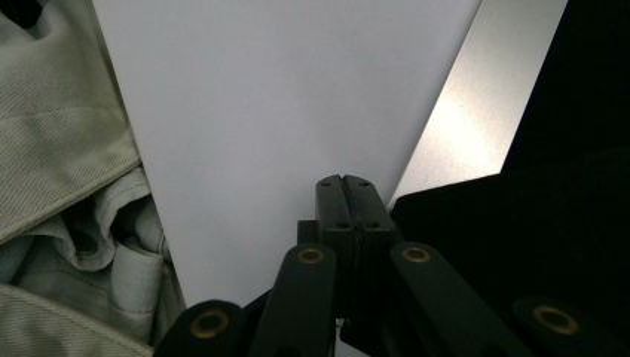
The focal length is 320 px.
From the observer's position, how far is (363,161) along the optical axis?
117 millimetres

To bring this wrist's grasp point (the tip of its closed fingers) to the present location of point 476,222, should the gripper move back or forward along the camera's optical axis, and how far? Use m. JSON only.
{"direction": "back", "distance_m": 0.023}

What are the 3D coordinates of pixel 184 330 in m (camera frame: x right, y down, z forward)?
(-0.021, 0.025, 0.052)

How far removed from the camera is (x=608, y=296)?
0.270ft

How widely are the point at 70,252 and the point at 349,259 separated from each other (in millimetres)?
152

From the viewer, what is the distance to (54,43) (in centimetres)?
18.0

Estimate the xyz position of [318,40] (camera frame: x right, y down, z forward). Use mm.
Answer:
(2, -55, 130)

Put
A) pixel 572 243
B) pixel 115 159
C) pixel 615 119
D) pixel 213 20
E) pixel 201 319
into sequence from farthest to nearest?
pixel 115 159 → pixel 213 20 → pixel 615 119 → pixel 572 243 → pixel 201 319

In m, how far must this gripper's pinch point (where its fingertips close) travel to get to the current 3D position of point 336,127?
0.027

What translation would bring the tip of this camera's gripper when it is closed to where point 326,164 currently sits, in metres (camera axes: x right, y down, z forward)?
(-0.005, -0.012, 0.006)

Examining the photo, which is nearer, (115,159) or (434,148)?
(434,148)

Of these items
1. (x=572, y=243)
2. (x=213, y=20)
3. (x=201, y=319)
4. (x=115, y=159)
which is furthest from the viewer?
(x=115, y=159)

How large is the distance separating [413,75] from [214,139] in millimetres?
80

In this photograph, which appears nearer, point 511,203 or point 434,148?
point 511,203

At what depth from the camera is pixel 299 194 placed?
4.57 inches

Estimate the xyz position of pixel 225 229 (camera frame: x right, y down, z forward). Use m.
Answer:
(-0.032, 0.018, 0.115)

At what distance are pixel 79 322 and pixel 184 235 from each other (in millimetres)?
80

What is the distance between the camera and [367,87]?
4.86 inches

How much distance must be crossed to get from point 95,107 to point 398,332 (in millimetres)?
193

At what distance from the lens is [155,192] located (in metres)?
0.121

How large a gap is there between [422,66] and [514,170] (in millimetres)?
54

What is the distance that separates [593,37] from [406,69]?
6.9 centimetres

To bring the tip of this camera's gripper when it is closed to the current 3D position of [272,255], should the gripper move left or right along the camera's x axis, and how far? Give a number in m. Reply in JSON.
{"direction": "left", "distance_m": 0.023}

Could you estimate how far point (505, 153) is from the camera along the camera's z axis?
0.320 feet

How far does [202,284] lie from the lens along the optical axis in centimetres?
11.1

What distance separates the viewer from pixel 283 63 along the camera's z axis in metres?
0.129
